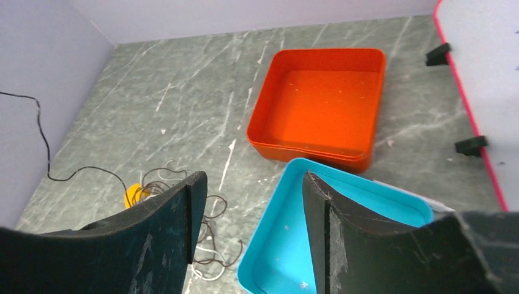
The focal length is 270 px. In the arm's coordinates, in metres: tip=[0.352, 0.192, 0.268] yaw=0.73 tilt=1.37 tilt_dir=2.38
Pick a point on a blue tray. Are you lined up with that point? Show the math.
Blue tray: pixel (275, 267)
Spot straight below the gripper: (324, 243)
Error right in the image ≈ -0.072 m
Error up in the image ≈ -0.029 m
Image right, in the arm's axes = (cos(yaw), sin(yaw)) = (cos(0.73), sin(0.73)) = (0.745, 0.667)
Image up, in the arm's axes = (-sin(yaw), cos(yaw)) = (-0.667, 0.745)
Move = error right · image right + error up · image up = -0.072 · (0.745, 0.667) + (-0.029) · (-0.667, 0.745) = (-0.034, -0.070) m
Goal = tip + move = (0.352, 0.192) + (-0.034, -0.070) = (0.318, 0.122) m
Length of the move = √((-0.034)² + (-0.070)²) = 0.078 m
Lined up (within 0.02 m)? 0.078 ≥ 0.02, so no
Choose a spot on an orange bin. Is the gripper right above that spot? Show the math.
Orange bin: pixel (312, 122)
Spot straight below the gripper: (324, 243)
Error right in the image ≈ -0.001 m
Error up in the image ≈ 0.192 m
Image right, in the arm's axes = (cos(yaw), sin(yaw)) = (cos(0.73), sin(0.73)) = (0.745, 0.667)
Image up, in the arm's axes = (-sin(yaw), cos(yaw)) = (-0.667, 0.745)
Move = error right · image right + error up · image up = -0.001 · (0.745, 0.667) + 0.192 · (-0.667, 0.745) = (-0.129, 0.142) m
Goal = tip + move = (0.352, 0.192) + (-0.129, 0.142) = (0.223, 0.334) m
Length of the move = √((-0.129)² + 0.142²) = 0.192 m
Lined up (within 0.02 m)? 0.192 ≥ 0.02, so no
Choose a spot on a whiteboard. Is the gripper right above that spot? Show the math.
Whiteboard: pixel (476, 22)
Spot straight below the gripper: (324, 243)
Error right in the image ≈ 0.237 m
Error up in the image ≈ 0.256 m
Image right, in the arm's axes = (cos(yaw), sin(yaw)) = (cos(0.73), sin(0.73)) = (0.745, 0.667)
Image up, in the arm's axes = (-sin(yaw), cos(yaw)) = (-0.667, 0.745)
Move = error right · image right + error up · image up = 0.237 · (0.745, 0.667) + 0.256 · (-0.667, 0.745) = (0.006, 0.349) m
Goal = tip + move = (0.352, 0.192) + (0.006, 0.349) = (0.358, 0.541) m
Length of the move = √(0.006² + 0.349²) = 0.349 m
Lined up (within 0.02 m)? 0.349 ≥ 0.02, so no
